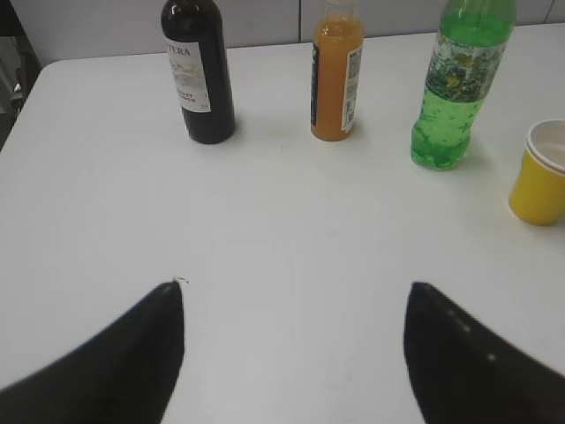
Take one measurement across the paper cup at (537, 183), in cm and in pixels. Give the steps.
True span ≈ 9.5 cm
Edges: (537, 124), (537, 225)
Span in the image = 225 - 124 = 101 px
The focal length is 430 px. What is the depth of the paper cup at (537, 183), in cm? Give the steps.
Depth = focal length · true span / span in the image = 430 · 9.5 / 101 = 40.4 cm
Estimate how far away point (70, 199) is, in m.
0.453
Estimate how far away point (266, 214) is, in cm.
44.0
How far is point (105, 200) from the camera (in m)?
0.454
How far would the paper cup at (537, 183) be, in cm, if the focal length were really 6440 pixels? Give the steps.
Depth = focal length · true span / span in the image = 6440 · 9.5 / 101 = 605.7 cm
